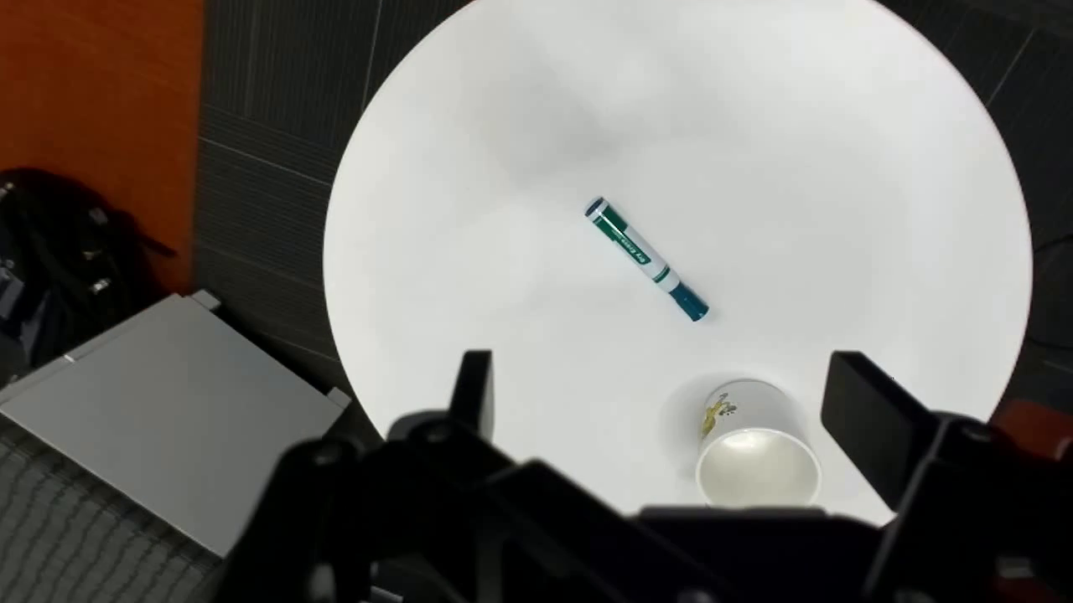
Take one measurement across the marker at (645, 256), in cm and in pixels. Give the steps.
True span ≈ 13.7 cm
Opposite edges: (591, 203), (704, 314)
Span in the image = √((704 − 591)² + (314 − 203)²) = 158 px
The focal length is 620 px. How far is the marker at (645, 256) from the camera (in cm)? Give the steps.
Distance from the camera = focal length × true span ÷ span in the image = 620 × 13.7 ÷ 158 = 53.8 cm
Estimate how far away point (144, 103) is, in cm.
125.0
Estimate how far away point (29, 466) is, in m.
0.993
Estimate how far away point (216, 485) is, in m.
1.122
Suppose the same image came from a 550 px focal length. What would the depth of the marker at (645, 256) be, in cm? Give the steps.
Distance from the camera = focal length × true span ÷ span in the image = 550 × 13.7 ÷ 158 = 47.7 cm
